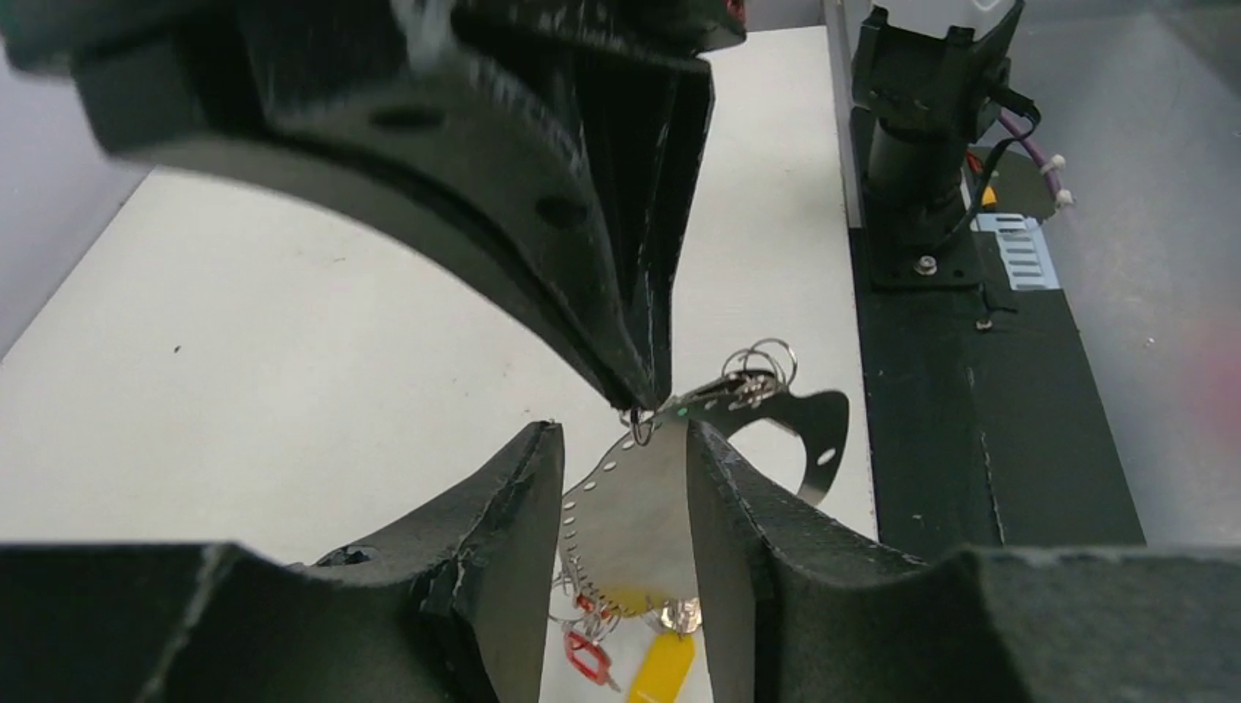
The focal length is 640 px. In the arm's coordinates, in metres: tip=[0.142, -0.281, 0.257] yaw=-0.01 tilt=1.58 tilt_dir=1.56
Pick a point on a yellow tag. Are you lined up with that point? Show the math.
Yellow tag: pixel (669, 658)
Spot straight below the gripper: (621, 435)
Gap right in the image: about -0.011 m (as if seen from straight overhead; perspective puts the point's pixel right of the landing spot)
Gap up in the image: about 0.008 m (as if seen from straight overhead; perspective puts the point's pixel below the landing spot)
Image right, in the arm's axes = (cos(yaw), sin(yaw)) = (cos(-0.01), sin(-0.01)) = (1.000, -0.010)
Image up, in the arm's axes = (-sin(yaw), cos(yaw)) = (0.010, 1.000)
Move = gap right * image right + gap up * image up = -0.011 * (1.000, -0.010) + 0.008 * (0.010, 1.000) = (-0.011, 0.008) m
Target = tip + move = (0.142, -0.281) + (-0.011, 0.008) = (0.131, -0.273) m
Distance to move = sqrt((-0.011)^2 + 0.008^2) = 0.014 m
Lined up (within 0.02 m)? 0.014 < 0.02, so yes
